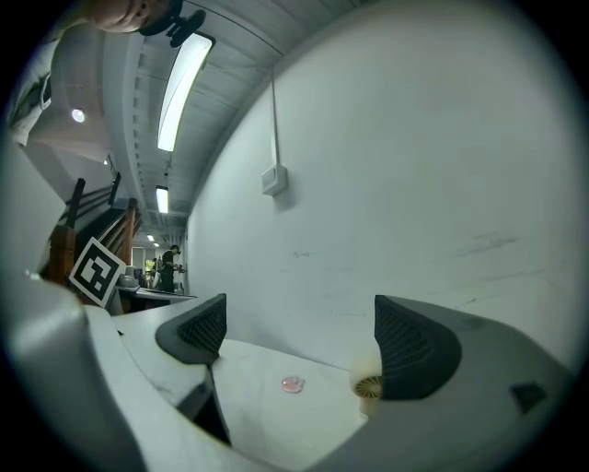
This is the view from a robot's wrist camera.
Q1. how far away is the spot at pixel [386, 156] from the camera in this shot
Reply in plain English.
A1. Relative to the camera, the spot at pixel [386, 156] sits at a depth of 24.6 cm.

Q2. how far away is the spot at pixel [373, 132] from the camera in this shot
Reply in plain English.
A2. Relative to the camera, the spot at pixel [373, 132] sits at a depth of 26.2 cm.

Q3. how far away is the spot at pixel [244, 230] from the camera in this shot
Reply in plain English.
A3. Relative to the camera, the spot at pixel [244, 230] sits at a depth of 64.7 cm.

Q4. how far away is the spot at pixel [312, 322] from the camera in this shot
Reply in plain English.
A4. Relative to the camera, the spot at pixel [312, 322] sits at a depth of 34.4 cm.

Q5. how far away is the spot at pixel [270, 184] from the camera in this shot
Reply in plain English.
A5. Relative to the camera, the spot at pixel [270, 184] sits at a depth of 44.1 cm.

Q6. how far away is the spot at pixel [189, 287] from the camera in this shot
Reply in plain English.
A6. Relative to the camera, the spot at pixel [189, 287] sits at a depth of 270.2 cm.

Q7. i need the depth for the spot at pixel [267, 137]
Reply in plain English.
A7. The depth of the spot at pixel [267, 137] is 57.7 cm.

Q8. Tell me the distance between the spot at pixel [270, 184] and the spot at pixel [267, 137]. Reply in plain English.
A8. The estimated distance from the spot at pixel [267, 137] to the spot at pixel [270, 184] is 32.5 cm.

